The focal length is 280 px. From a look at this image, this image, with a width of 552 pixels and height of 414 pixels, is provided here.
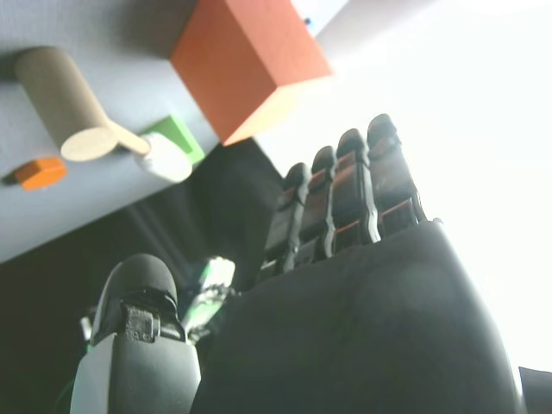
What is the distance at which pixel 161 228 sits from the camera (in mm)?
819

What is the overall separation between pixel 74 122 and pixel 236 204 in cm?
69.1

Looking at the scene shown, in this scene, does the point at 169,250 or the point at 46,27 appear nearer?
the point at 46,27

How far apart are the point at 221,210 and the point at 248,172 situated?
0.150 m

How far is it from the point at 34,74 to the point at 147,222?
25.99 inches

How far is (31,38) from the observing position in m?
0.179

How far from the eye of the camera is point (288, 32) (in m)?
0.261

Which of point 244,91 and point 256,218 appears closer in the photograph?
point 244,91

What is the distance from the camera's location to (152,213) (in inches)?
31.93

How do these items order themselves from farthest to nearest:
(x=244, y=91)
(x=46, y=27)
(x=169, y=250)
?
(x=169, y=250) > (x=244, y=91) > (x=46, y=27)

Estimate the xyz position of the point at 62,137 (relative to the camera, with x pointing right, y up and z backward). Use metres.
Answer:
(-0.157, 0.056, -0.189)

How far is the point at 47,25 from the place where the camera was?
0.583ft

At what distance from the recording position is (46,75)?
190 millimetres

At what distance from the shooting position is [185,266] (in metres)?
0.848

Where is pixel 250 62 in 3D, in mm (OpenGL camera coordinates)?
(-37, 131, -235)

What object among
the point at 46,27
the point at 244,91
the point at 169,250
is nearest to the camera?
the point at 46,27

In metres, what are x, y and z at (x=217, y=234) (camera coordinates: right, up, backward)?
(-0.245, -0.044, -0.898)

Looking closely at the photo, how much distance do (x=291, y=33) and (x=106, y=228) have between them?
27.54 inches

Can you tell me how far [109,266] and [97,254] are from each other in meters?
0.040

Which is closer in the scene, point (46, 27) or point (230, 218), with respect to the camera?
point (46, 27)

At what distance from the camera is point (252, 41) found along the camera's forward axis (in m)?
0.228

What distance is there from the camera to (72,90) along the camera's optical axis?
0.196 m
